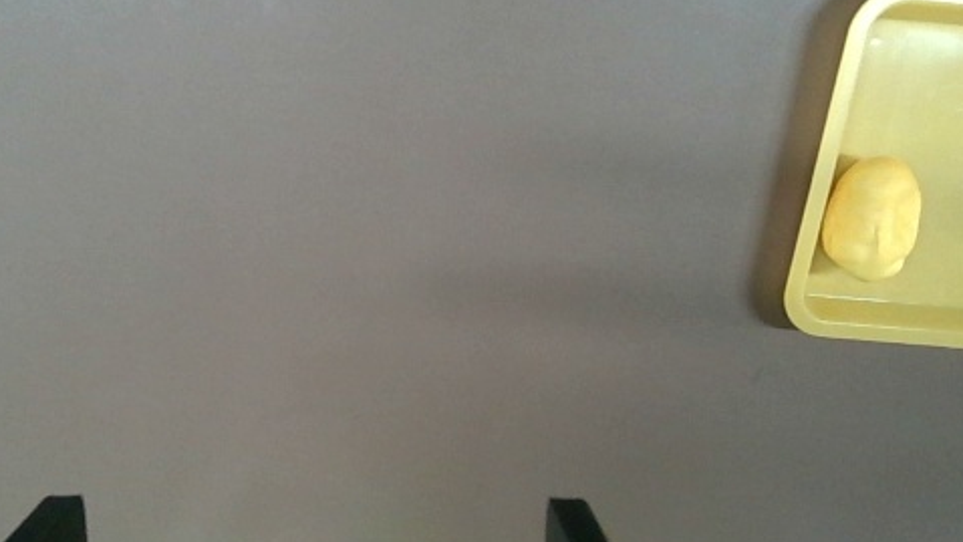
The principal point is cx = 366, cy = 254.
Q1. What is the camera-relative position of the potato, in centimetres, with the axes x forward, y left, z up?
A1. (55.9, -36.5, 3.2)

